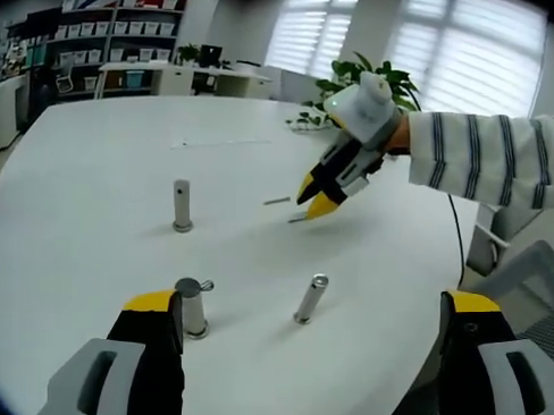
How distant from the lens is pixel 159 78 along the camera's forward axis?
2367 mm

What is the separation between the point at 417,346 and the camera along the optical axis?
8.02 inches

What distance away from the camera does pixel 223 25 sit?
13.535ft

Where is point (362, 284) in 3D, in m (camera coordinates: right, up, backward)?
(0.106, -0.099, -0.280)

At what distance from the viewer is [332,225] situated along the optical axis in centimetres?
37.7

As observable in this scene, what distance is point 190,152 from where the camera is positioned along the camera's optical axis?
483 millimetres

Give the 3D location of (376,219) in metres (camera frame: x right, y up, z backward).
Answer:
(0.184, -0.024, -0.421)

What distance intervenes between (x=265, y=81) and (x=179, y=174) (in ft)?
10.125

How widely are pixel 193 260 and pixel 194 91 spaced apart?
3.881m

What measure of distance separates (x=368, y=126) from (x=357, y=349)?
0.781 ft

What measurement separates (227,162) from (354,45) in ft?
9.474

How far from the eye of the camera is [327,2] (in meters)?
2.559

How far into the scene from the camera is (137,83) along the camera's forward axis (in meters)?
3.673

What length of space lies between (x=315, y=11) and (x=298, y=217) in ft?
12.710

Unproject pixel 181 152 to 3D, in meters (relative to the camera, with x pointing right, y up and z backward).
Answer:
(-0.207, 0.113, -0.475)

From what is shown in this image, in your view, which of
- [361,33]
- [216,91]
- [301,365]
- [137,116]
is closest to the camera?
[301,365]

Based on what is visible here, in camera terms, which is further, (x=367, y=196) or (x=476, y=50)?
(x=476, y=50)

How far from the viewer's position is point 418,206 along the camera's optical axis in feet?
1.692

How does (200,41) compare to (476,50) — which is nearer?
(476,50)

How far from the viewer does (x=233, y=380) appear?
0.520 ft

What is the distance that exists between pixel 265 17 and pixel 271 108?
404.8cm

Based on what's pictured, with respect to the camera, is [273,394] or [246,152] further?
[246,152]

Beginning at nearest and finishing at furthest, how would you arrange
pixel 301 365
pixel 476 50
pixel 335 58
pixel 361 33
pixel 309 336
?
pixel 301 365
pixel 309 336
pixel 476 50
pixel 361 33
pixel 335 58
